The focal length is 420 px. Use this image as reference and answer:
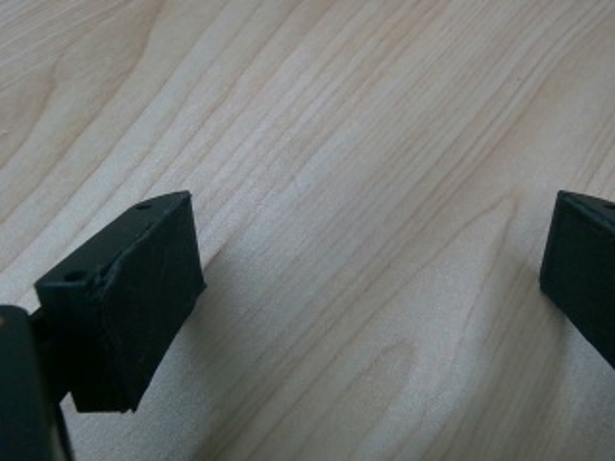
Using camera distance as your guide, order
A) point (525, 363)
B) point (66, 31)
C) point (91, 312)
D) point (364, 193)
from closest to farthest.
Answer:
point (91, 312) → point (525, 363) → point (364, 193) → point (66, 31)

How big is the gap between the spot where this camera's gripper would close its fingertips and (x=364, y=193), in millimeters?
24

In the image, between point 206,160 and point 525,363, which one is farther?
point 206,160

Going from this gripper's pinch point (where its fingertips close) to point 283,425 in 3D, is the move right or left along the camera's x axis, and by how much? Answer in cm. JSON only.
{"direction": "left", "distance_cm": 2.1}

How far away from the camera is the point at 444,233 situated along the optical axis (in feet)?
0.404

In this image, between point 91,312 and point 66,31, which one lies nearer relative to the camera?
point 91,312

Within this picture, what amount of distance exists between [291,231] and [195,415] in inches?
2.18

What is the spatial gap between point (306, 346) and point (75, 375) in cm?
5.8

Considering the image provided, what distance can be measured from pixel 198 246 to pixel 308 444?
0.062 m

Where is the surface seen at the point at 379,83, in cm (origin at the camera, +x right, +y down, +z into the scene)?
(2.5, -5.2, 14.5)

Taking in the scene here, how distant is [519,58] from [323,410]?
0.452ft

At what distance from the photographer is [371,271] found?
120mm

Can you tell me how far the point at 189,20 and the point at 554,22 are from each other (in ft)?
0.455

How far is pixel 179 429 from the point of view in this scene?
108 millimetres

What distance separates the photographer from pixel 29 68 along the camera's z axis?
15.3 cm

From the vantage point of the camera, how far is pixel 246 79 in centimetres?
14.7

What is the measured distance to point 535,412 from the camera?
10.3cm

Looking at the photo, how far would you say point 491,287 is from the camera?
0.116 meters

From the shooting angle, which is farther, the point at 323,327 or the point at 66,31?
the point at 66,31

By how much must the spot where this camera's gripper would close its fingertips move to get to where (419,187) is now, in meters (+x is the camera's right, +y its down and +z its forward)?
(0.021, -0.009, 0.022)

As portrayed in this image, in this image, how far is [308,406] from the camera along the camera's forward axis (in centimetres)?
10.8

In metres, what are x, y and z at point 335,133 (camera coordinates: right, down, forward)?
(0.010, -0.032, 0.138)

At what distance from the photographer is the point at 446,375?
0.355 feet

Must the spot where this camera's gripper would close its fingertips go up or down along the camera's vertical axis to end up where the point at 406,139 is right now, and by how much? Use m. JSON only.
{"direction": "up", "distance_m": 0.026}

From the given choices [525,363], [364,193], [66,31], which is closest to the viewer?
[525,363]

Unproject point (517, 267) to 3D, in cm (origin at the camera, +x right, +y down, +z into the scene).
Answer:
(6.2, 1.1, 11.8)

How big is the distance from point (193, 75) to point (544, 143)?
123 mm
